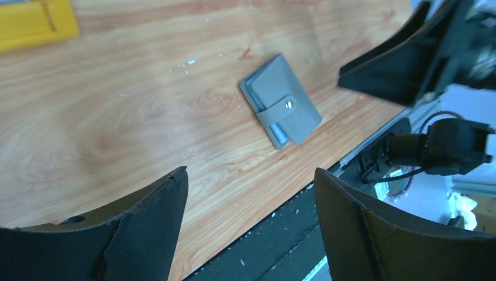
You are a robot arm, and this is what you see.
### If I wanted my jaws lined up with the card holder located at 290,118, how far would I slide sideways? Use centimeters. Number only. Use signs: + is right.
+4.9

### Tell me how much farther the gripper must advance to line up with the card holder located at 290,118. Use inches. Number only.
5.9

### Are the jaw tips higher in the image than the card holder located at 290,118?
no

